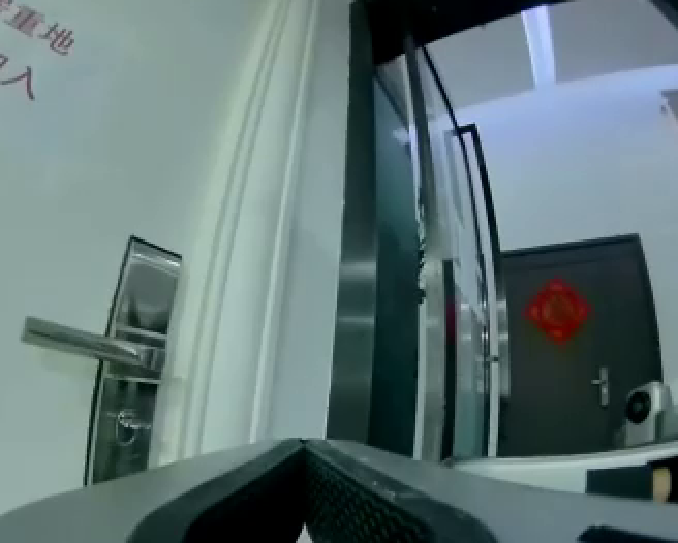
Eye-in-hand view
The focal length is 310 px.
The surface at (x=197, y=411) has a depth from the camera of 12.0 inches.
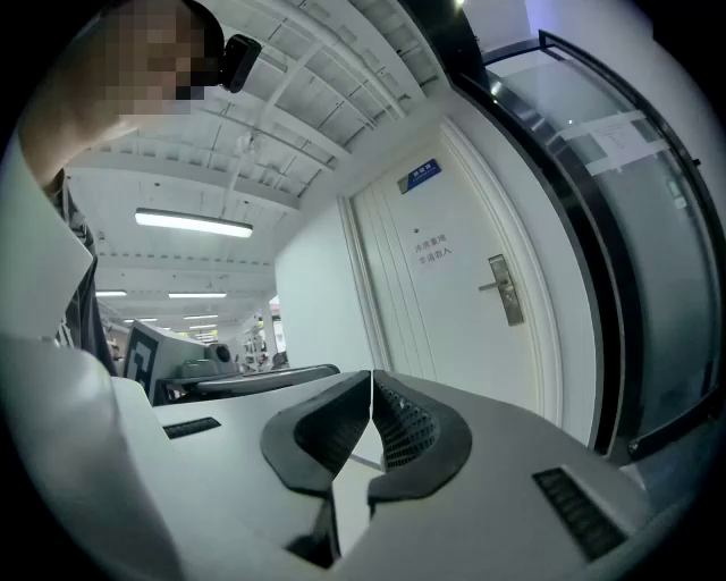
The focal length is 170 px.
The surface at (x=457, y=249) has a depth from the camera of 31.3 inches.
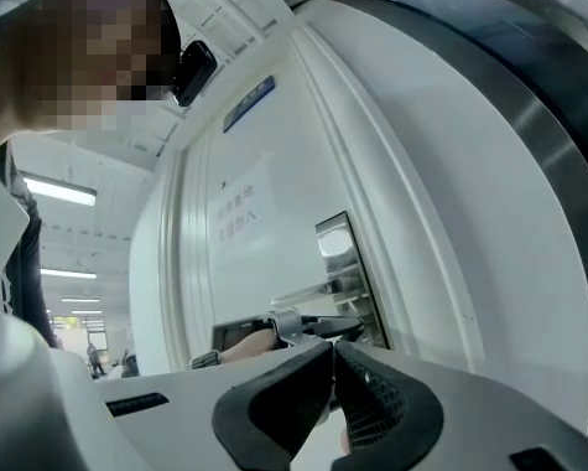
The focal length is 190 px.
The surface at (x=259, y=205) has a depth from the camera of 19.6 inches.
